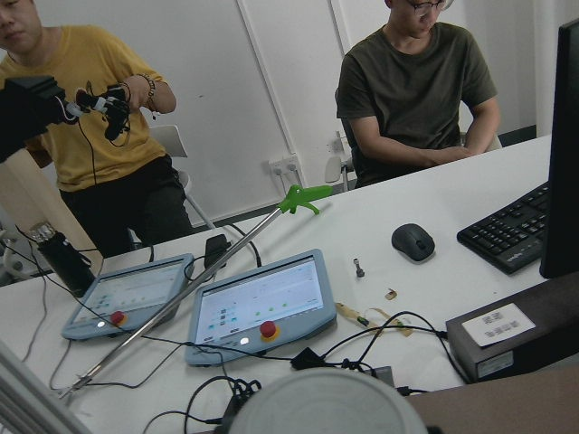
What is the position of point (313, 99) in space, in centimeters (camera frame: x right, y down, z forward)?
(12.3, -62.2, 224.5)

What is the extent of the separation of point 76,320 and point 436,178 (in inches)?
37.37

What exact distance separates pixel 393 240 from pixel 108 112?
2.513 feet

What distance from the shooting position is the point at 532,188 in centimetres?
90.2

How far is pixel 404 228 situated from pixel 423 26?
2.314 ft

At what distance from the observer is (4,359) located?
46.4 centimetres

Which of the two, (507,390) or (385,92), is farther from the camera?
(385,92)

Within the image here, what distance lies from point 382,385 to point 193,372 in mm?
699

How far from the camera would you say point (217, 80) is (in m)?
2.19

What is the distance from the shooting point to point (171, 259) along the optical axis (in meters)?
1.08

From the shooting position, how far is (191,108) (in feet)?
7.44

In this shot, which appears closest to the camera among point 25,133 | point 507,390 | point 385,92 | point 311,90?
point 507,390

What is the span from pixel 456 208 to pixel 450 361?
39.7cm

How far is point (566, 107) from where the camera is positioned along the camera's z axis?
0.39 meters

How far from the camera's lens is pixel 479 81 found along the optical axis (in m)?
1.36

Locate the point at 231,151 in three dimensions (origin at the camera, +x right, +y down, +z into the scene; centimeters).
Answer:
(-34.1, -36.9, 240.1)

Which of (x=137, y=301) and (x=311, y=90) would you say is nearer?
(x=137, y=301)

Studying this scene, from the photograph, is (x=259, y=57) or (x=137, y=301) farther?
(x=259, y=57)

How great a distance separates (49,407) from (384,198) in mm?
812

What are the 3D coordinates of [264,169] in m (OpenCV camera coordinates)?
(-0.153, -0.271, 2.459)

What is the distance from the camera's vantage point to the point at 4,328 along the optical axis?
3.725 ft

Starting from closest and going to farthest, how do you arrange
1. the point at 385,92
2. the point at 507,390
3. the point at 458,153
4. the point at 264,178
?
the point at 507,390
the point at 458,153
the point at 385,92
the point at 264,178

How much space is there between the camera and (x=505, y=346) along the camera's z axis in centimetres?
55.4
